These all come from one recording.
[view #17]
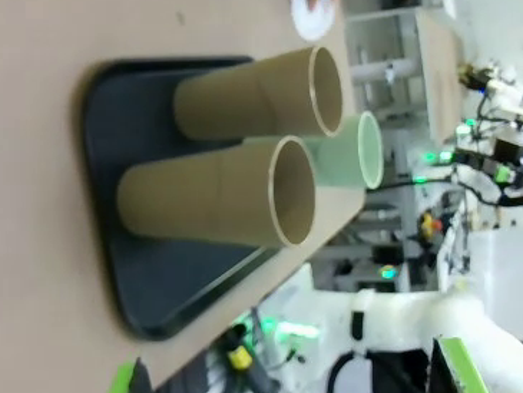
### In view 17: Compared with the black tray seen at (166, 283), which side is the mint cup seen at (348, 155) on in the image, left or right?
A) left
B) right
B

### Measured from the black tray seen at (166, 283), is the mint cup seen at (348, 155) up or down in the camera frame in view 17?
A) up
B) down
A

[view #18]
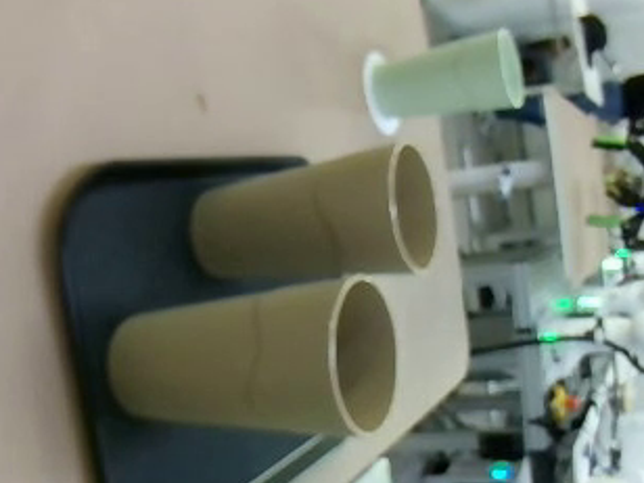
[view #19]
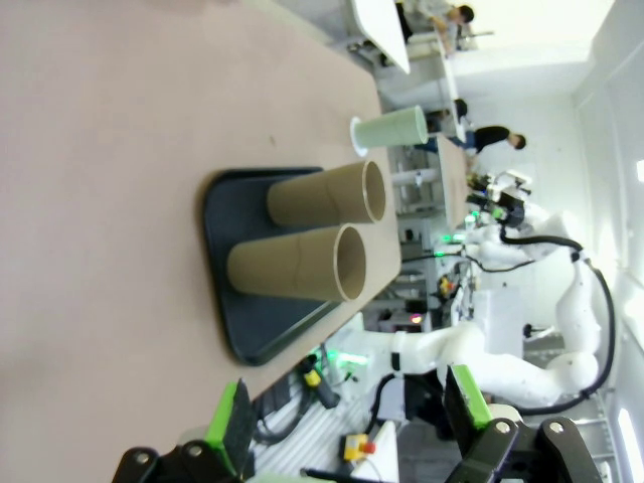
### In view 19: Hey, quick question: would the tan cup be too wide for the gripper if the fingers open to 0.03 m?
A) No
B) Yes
B

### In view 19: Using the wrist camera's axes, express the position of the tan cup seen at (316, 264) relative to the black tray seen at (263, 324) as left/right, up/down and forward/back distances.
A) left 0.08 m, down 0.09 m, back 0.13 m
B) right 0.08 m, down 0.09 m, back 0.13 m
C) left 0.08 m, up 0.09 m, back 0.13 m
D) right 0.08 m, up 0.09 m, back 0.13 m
D

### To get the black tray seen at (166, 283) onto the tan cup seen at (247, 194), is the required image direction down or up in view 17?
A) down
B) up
B

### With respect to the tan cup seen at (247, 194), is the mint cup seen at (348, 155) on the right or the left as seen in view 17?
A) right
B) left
A

